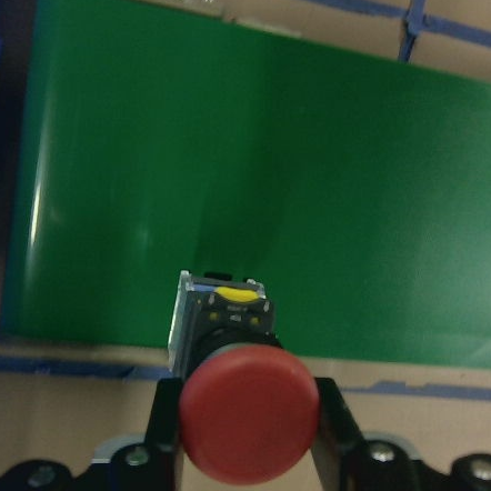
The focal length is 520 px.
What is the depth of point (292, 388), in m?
0.131
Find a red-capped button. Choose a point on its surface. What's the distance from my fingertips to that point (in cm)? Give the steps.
Where the fingertips would meet: at (244, 411), depth ≈ 16.0 cm
Red-capped button: at (249, 404), depth ≈ 13.0 cm
Forward = object depth - fingertip depth = 13.0 - 16.0 = -3.0 cm
Right of the fingertips ≈ -0.1 cm
Down from the fingertips ≈ -1.2 cm
Distance = √(forward² + right² + down²) = √((-3.0)² + (-0.1)² + (-1.2)²) = 3.2 cm
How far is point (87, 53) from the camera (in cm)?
21.8
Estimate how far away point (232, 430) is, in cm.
13.0
